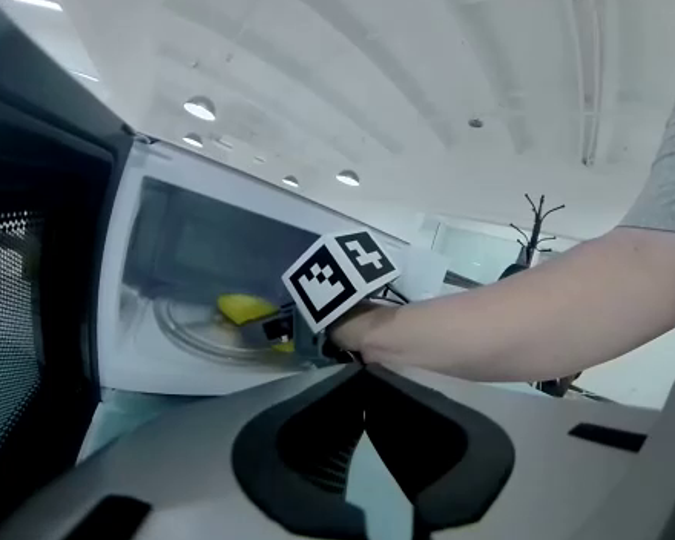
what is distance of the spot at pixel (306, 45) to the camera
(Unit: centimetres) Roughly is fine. Close to 250 centimetres.
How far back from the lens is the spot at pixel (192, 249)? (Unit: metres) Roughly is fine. It's 0.41 metres away.
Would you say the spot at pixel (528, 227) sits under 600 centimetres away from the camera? Yep.
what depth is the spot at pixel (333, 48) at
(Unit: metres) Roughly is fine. Somewhere near 2.46 metres.
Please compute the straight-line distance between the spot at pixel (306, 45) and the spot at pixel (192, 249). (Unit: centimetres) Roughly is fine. About 382 centimetres.
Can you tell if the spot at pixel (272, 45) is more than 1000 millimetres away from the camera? Yep.
